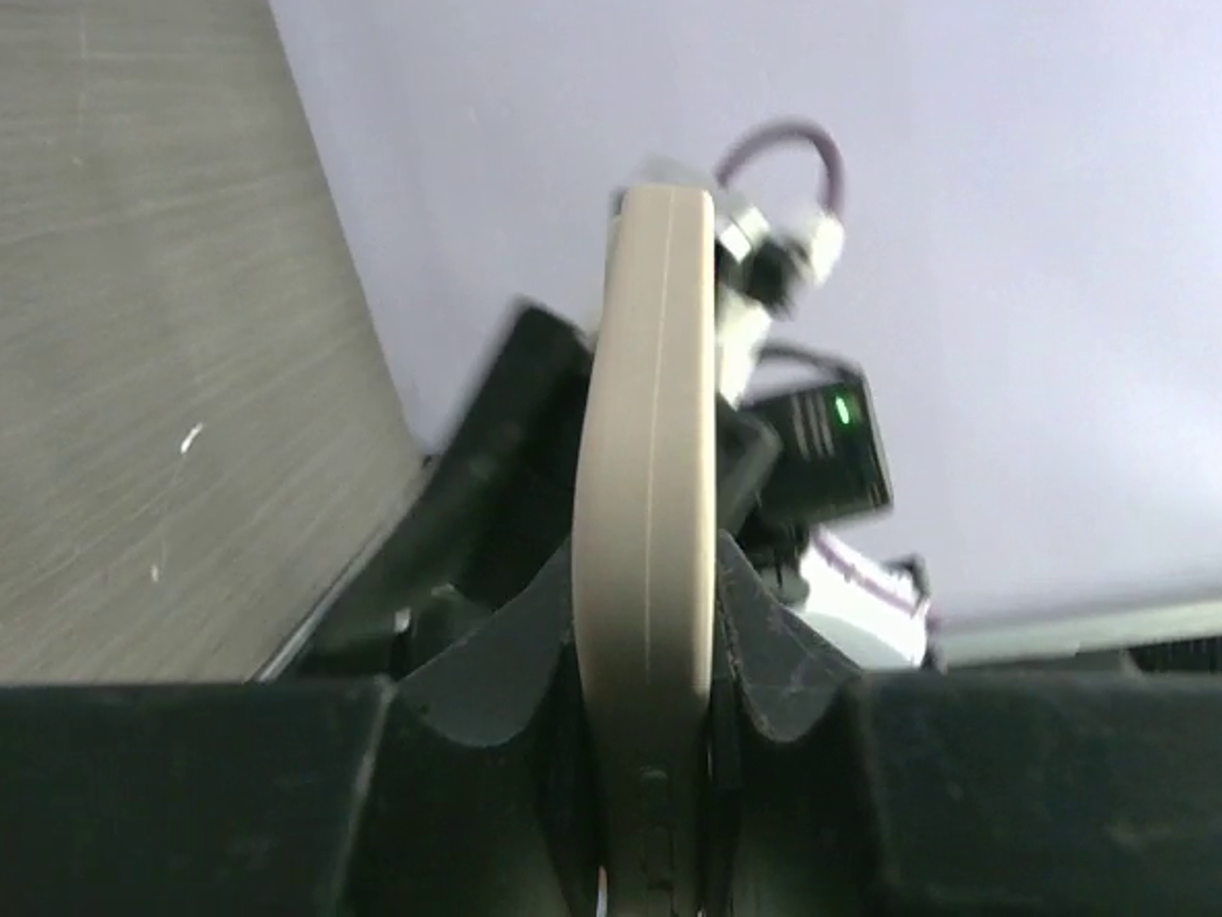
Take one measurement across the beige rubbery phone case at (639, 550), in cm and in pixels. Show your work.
True size ≈ 1.3 cm
Edges: (572, 550), (712, 552)
Size in pixels = √((712 − 572)² + (552 − 550)²) = 140 px
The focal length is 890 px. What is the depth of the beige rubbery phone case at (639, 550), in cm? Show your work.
Distance from the camera = focal length × true size / size in pixels = 890 × 1.3 / 140 = 8.3 cm
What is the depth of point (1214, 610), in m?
0.869
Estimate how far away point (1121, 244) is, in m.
0.764
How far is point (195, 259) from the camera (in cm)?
57.8
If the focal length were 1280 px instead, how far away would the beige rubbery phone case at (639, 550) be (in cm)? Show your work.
Distance from the camera = focal length × true size / size in pixels = 1280 × 1.3 / 140 = 11.9 cm
